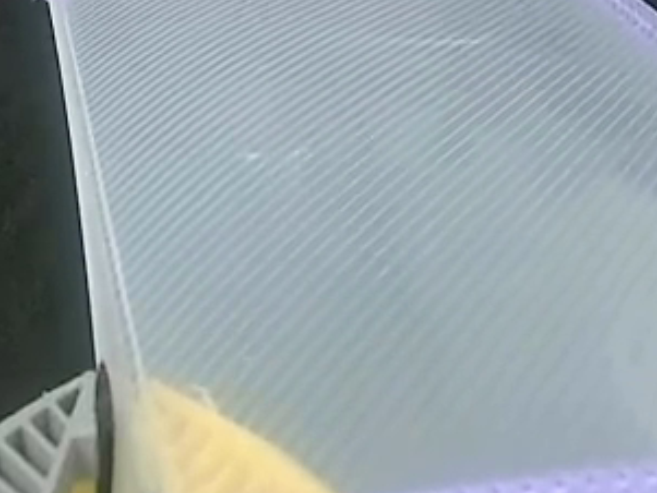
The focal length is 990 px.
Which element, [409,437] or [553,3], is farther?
[553,3]

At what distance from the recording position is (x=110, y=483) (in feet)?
0.41

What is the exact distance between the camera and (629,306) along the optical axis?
229mm

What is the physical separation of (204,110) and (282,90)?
2.1 cm

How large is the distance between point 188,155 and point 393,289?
5.6cm

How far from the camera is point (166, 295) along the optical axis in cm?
20.4

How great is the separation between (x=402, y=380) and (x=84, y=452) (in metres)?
0.10

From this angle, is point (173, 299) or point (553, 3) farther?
point (553, 3)

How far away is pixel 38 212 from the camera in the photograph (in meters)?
0.24

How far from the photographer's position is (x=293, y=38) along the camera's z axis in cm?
25.0

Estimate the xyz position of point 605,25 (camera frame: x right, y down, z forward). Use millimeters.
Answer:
(71, -58, 270)

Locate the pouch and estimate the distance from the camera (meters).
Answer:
(409, 223), 0.229 meters

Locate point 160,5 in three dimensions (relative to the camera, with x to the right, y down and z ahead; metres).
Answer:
(-0.042, -0.061, 0.247)

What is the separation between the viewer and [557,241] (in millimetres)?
235

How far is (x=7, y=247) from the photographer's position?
241 millimetres

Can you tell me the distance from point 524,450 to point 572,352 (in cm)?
2.7

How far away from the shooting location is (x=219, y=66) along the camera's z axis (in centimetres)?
24.1
